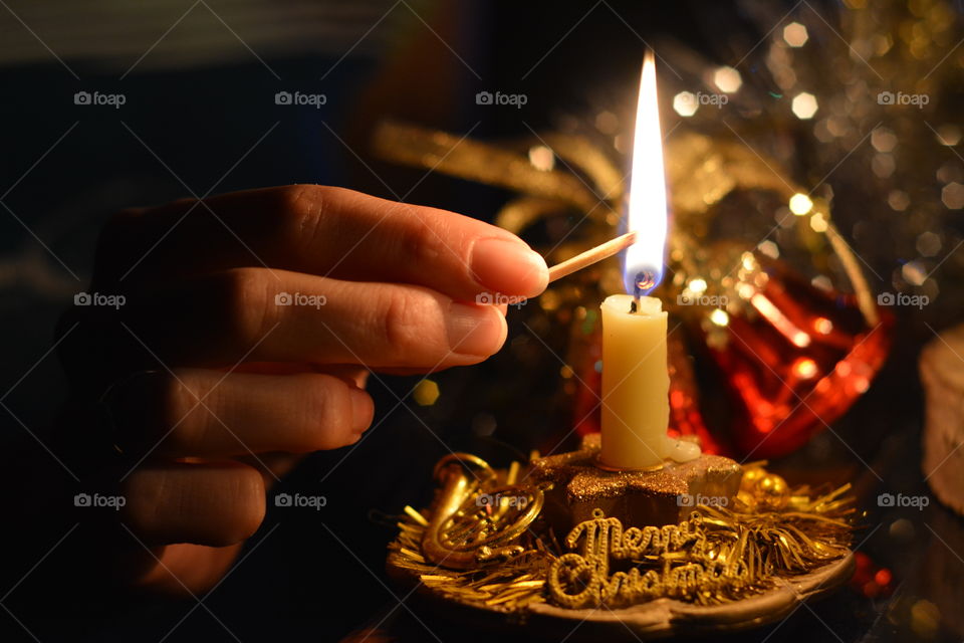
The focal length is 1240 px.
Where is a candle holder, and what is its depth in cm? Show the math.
Position in the image: (631, 487)
Endpoints: (532, 479), (739, 485)
Apparent size = √((739 − 532)² + (485 − 479)²) = 207 px
Actual size ≈ 4.2 cm
Depth = focal length × actual size ÷ apparent size = 1240 × 4.2 ÷ 207 = 25.2 cm
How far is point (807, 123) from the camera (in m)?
0.370
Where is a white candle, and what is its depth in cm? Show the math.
Position in the image: (645, 324)
Endpoints: (636, 468), (648, 52)
Apparent size = √((648 − 636)² + (468 − 52)²) = 416 px
Actual size ≈ 8.5 cm
Depth = focal length × actual size ÷ apparent size = 1240 × 8.5 ÷ 416 = 25.3 cm
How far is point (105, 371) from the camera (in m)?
0.286
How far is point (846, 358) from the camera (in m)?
0.351
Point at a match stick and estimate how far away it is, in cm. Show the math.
Position in the image: (591, 256)
Endpoints: (549, 276), (635, 235)
Apparent size = √((635 − 549)² + (276 − 235)²) = 95 px
Actual size ≈ 1.9 cm
Depth = focal length × actual size ÷ apparent size = 1240 × 1.9 ÷ 95 = 24.8 cm
